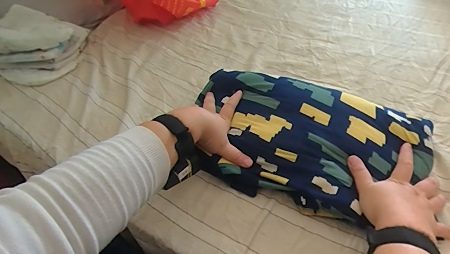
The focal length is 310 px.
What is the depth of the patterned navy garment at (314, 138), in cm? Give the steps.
Edges: (195, 102), (433, 167)
Actual size ≈ 41.1 cm
Size in the image = sqrt((433 - 195)^2 + (167 - 102)^2) = 247 px
Distance from the camera = focal length * actual size / size in the image = 310 * 41.1 / 247 = 51.6 cm
